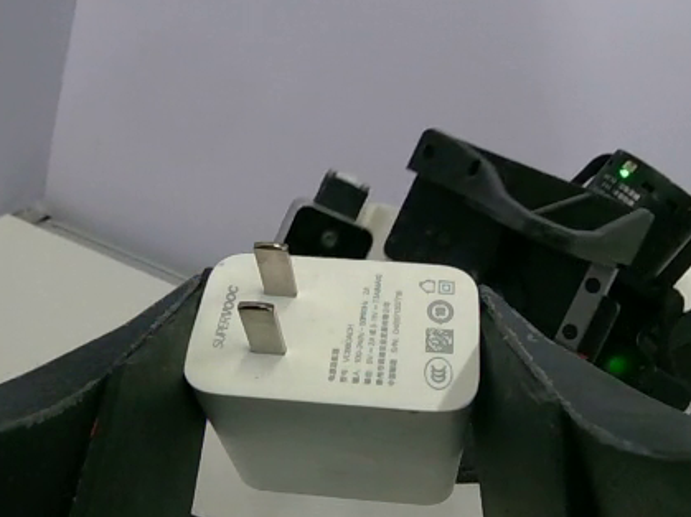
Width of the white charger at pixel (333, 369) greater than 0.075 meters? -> No
